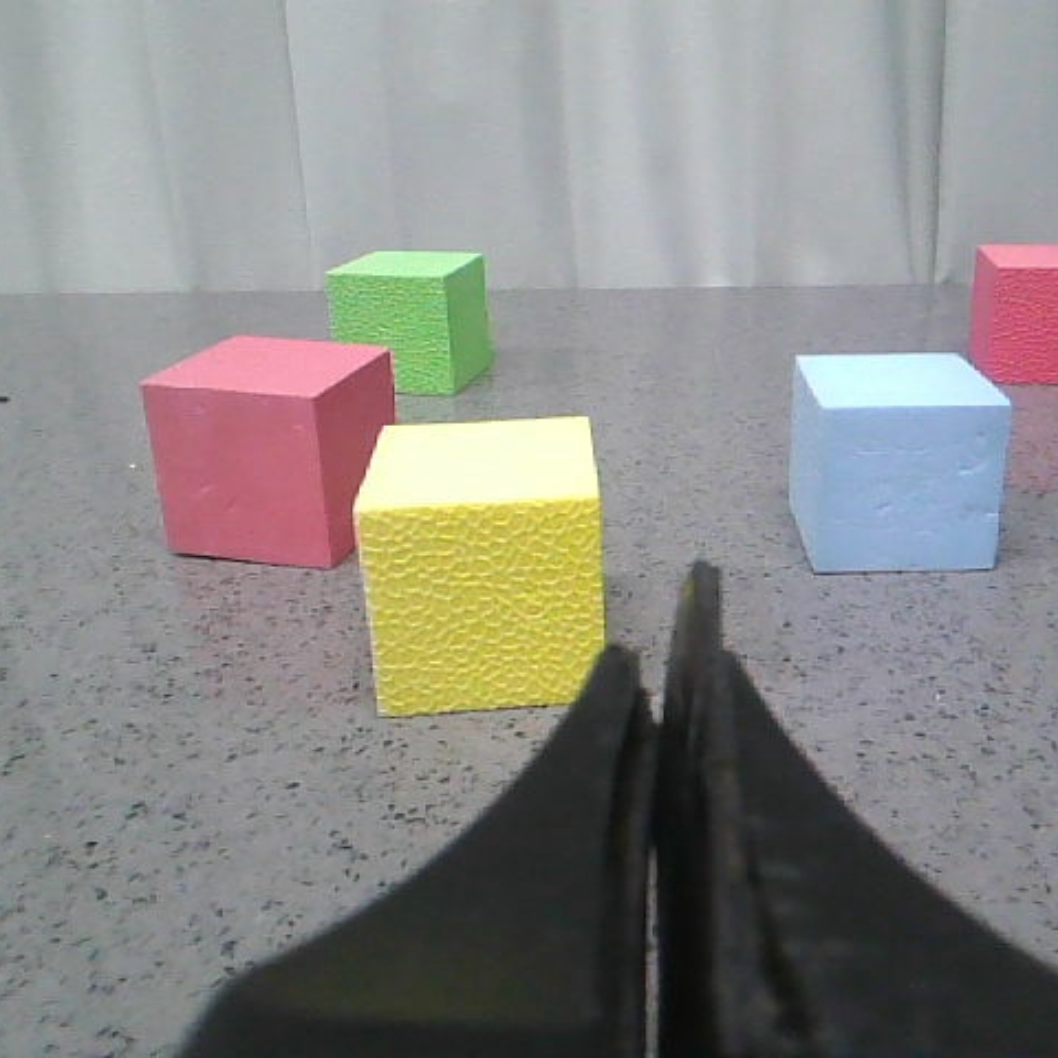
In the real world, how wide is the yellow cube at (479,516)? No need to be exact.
0.06 meters
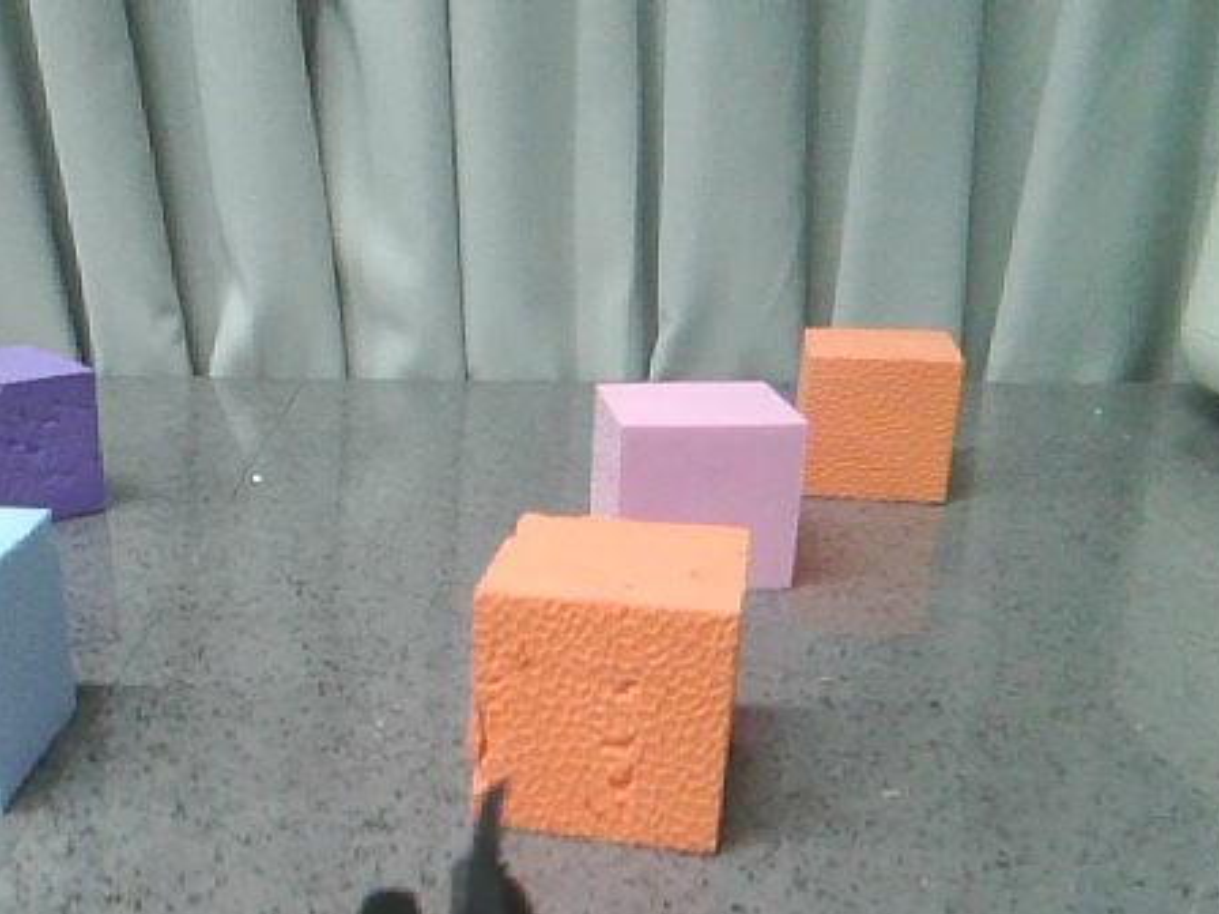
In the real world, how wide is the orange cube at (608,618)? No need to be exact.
0.06 meters
